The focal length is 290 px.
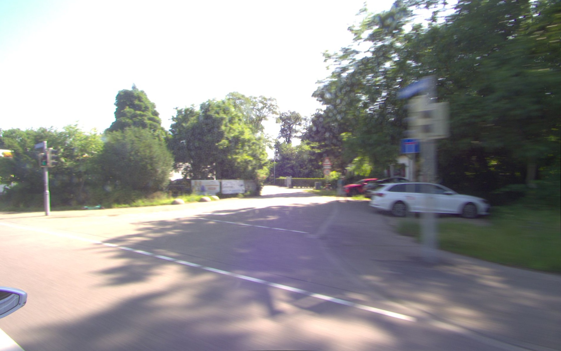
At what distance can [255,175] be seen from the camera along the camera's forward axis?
27.7 m

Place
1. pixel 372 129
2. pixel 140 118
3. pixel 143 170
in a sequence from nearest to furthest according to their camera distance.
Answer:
1. pixel 372 129
2. pixel 143 170
3. pixel 140 118

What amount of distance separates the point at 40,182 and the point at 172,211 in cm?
1006

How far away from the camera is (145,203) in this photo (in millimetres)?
18609

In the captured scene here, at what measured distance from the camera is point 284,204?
1689 centimetres

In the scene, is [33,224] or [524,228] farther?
[33,224]

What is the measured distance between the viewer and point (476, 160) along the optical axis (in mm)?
16663

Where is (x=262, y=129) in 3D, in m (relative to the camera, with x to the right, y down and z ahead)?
(-4.71, -12.34, 72.21)

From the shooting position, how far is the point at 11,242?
719cm

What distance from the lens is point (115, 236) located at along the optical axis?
7.86m

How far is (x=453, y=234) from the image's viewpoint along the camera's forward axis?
7479 millimetres

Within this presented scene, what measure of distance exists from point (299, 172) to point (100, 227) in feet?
214

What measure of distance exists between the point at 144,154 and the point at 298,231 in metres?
14.6

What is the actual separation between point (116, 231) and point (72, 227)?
2323 millimetres

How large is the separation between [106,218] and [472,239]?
13.2m

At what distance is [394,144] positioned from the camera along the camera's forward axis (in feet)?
47.5

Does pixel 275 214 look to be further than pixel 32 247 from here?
Yes

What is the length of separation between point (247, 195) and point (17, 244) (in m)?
19.9

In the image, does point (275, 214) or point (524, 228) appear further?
point (275, 214)

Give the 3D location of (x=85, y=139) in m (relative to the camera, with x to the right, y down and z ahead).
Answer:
(-14.42, -2.97, 21.21)

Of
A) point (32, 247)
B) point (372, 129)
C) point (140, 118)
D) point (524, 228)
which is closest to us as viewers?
point (32, 247)

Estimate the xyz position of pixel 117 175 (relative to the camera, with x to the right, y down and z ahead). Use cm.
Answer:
(-1082, -37, 1894)

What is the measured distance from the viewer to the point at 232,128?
26338mm
